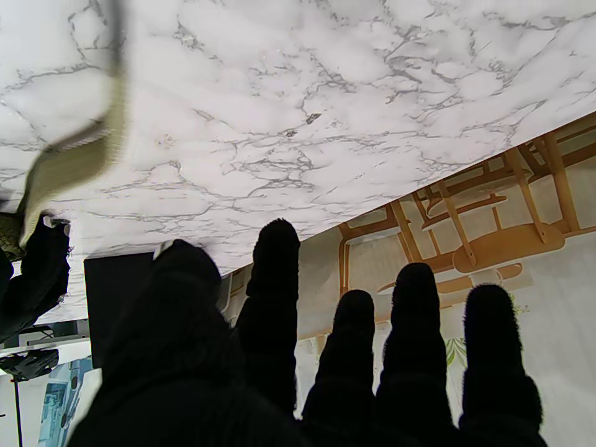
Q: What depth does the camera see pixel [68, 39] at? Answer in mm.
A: 172 millimetres, roughly.
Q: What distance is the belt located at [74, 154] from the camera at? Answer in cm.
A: It's about 25 centimetres away.
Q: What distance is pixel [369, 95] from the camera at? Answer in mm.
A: Roughly 257 millimetres.
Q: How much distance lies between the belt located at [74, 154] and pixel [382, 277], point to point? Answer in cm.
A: Around 56 centimetres.
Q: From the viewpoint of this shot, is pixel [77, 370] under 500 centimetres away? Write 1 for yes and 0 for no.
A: 1
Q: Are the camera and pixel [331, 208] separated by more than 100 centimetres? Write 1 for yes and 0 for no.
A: 0
